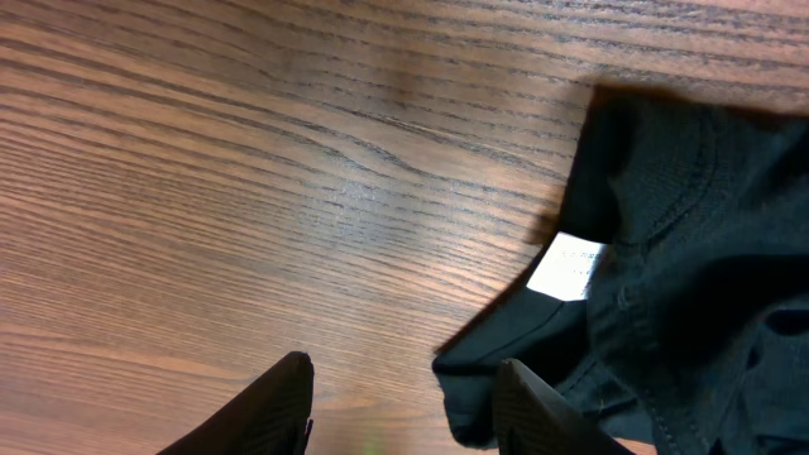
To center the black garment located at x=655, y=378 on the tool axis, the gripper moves 94 millimetres right and 45 millimetres down.
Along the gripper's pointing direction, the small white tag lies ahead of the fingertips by 52 millimetres.
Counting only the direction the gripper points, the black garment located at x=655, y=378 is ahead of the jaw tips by 42 millimetres.
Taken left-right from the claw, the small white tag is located 56 millimetres right.
